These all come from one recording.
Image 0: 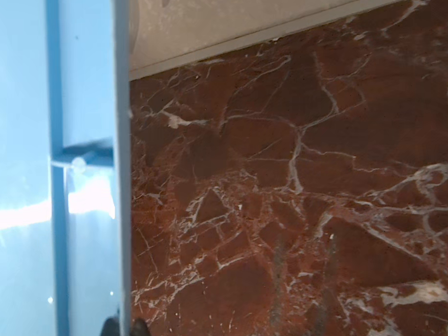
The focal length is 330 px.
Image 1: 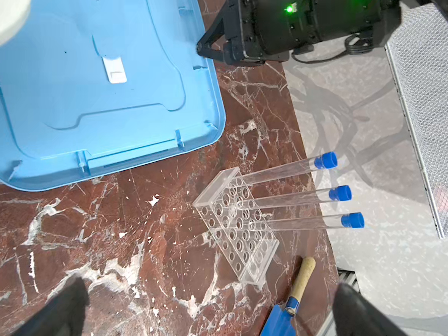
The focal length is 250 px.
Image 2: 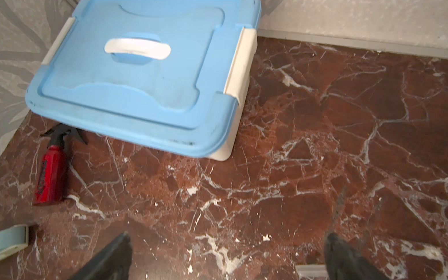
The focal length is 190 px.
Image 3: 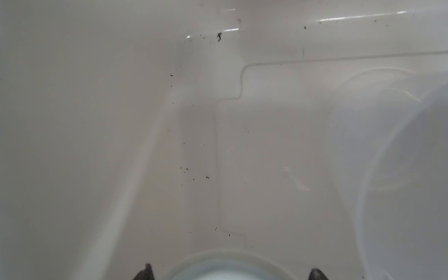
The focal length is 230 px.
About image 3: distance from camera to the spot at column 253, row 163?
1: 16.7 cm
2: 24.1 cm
1
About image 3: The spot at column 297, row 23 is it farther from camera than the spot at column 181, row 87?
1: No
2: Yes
1
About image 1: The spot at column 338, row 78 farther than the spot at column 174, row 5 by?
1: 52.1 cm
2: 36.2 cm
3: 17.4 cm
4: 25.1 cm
4
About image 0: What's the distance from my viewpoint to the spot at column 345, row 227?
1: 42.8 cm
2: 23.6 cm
1
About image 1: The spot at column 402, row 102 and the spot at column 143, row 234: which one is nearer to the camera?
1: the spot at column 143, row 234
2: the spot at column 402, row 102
1
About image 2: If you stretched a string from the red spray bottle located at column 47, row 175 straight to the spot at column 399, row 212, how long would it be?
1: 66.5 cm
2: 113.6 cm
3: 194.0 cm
1
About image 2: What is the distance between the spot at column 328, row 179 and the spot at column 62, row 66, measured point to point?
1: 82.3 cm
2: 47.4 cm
2
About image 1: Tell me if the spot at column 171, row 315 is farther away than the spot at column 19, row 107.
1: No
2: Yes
2
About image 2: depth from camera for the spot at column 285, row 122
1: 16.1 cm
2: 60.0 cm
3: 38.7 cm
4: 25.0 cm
3
